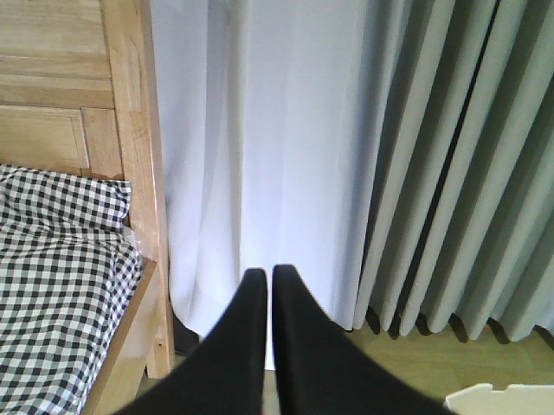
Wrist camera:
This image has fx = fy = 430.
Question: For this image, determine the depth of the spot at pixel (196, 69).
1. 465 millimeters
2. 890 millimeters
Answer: 2

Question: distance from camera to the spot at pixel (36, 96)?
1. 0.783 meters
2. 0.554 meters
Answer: 1

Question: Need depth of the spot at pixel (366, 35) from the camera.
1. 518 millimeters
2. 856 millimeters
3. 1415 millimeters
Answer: 2

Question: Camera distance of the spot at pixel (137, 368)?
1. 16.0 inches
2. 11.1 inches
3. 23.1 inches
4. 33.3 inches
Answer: 4

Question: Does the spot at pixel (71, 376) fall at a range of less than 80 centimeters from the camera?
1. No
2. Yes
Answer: 2

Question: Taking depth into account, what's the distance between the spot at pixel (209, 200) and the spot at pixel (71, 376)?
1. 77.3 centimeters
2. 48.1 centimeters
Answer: 2

